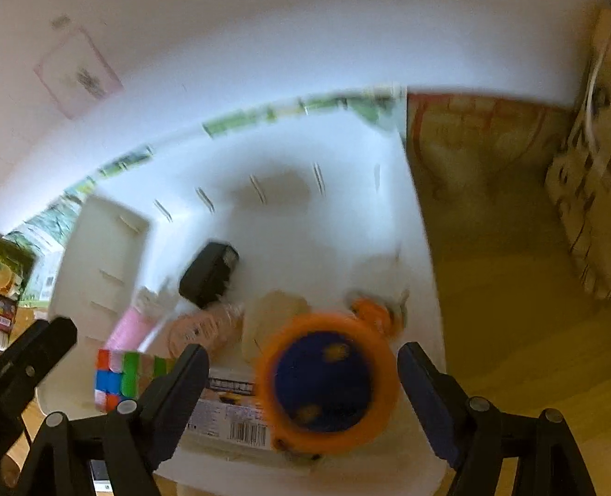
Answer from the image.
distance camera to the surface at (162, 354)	8.3in
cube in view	yes
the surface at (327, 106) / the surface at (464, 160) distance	5.4in
